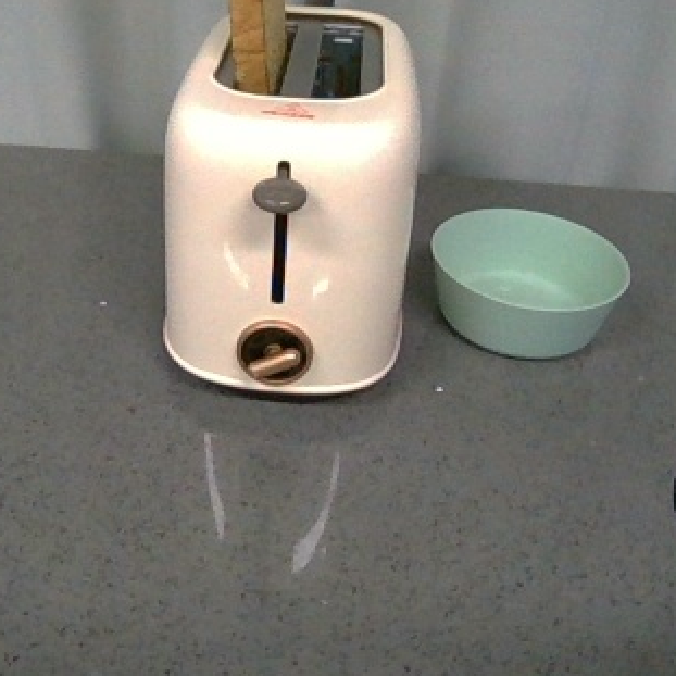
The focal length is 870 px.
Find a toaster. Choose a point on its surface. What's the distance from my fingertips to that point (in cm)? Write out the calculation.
Where the fingertips would meet: pixel (323, 462), depth ≈ 10.2 cm
Toaster: pixel (294, 181), depth ≈ 39.0 cm
Forward = object depth - fingertip depth = 39.0 - 10.2 = 28.8 cm
Right of the fingertips ≈ 1.2 cm
Down from the fingertips ≈ -6.5 cm
Total distance = √(forward² + right² + down²) = √(28.8² + 1.2² + (-6.5)²) = 29.5 cm
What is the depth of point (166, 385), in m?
0.49
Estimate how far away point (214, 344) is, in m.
0.46
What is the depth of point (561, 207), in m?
0.70
